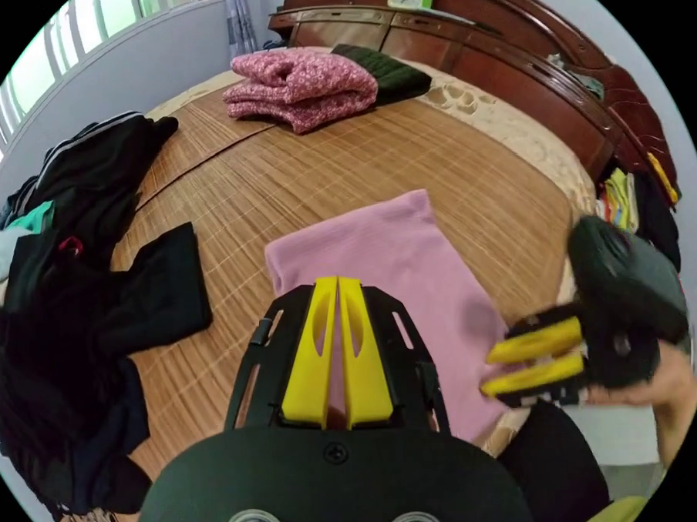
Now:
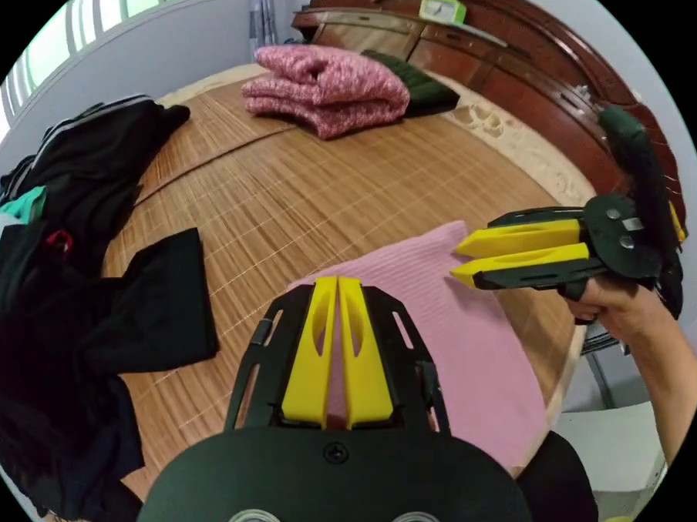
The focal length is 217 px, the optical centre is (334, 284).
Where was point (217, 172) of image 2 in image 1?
[205, 173]
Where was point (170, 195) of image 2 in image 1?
[166, 198]
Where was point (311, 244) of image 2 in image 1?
[288, 225]
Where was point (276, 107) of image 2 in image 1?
[254, 110]
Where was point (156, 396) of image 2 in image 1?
[161, 368]
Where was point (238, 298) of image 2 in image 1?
[227, 276]
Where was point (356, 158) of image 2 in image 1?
[329, 148]
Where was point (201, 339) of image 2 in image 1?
[198, 312]
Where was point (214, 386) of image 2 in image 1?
[209, 351]
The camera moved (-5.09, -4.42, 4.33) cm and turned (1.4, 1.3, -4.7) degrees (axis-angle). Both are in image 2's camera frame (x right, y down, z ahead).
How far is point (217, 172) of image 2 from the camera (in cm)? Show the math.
In image 1: (205, 173)
Lens distortion: too large to triangulate
Depth ≈ 44.1 cm
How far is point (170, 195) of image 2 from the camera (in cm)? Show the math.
In image 1: (166, 198)
Lens distortion: too large to triangulate
Depth ≈ 40.7 cm
